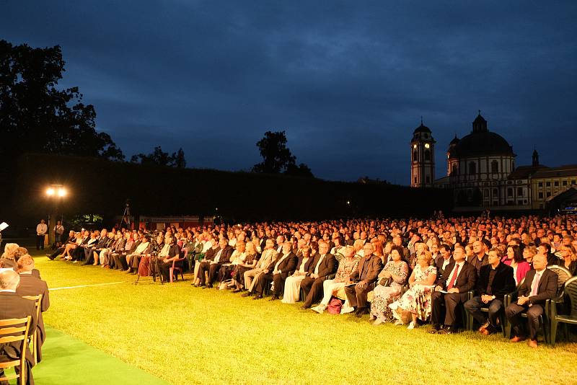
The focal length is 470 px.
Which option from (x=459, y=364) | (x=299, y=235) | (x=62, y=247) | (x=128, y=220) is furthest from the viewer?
(x=128, y=220)

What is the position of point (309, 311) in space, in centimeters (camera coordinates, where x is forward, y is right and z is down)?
(869, 38, 218)

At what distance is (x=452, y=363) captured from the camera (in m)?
5.59

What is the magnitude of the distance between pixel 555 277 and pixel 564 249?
1.90 meters

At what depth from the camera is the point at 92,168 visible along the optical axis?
83.8 feet

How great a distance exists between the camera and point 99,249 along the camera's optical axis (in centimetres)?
1664

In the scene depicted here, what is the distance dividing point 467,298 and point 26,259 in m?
6.13

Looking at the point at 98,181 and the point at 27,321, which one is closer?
the point at 27,321

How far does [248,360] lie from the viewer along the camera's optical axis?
227 inches

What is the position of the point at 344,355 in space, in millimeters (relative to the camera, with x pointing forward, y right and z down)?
(5922, 701, 2050)

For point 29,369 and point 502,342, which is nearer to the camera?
point 29,369

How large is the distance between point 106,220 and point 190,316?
20.2 metres

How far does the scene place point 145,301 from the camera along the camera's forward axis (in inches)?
377

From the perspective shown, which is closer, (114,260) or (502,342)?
(502,342)

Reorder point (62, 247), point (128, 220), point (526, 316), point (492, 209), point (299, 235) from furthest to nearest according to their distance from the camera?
1. point (492, 209)
2. point (128, 220)
3. point (62, 247)
4. point (299, 235)
5. point (526, 316)

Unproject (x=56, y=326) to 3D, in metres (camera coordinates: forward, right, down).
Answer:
(7.51, -3.69, 2.13)

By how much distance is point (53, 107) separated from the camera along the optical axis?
114 feet

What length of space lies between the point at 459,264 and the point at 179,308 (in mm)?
5054

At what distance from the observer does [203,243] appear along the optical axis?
14609 millimetres

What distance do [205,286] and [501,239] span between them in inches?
309

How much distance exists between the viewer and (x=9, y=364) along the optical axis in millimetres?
4234

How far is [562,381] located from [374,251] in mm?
4530

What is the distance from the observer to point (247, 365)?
554 centimetres
